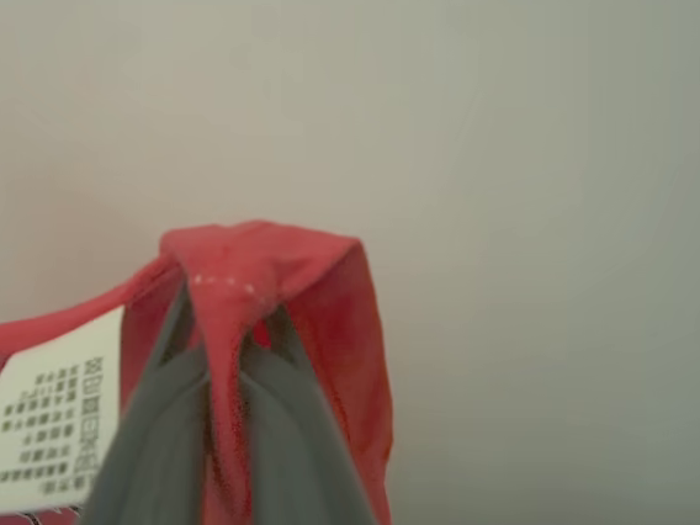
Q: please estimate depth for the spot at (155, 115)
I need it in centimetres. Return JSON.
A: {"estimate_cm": 35.4}
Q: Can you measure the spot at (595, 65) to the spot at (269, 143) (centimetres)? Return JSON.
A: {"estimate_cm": 16.9}
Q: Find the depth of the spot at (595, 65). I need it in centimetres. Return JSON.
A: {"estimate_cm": 30.5}
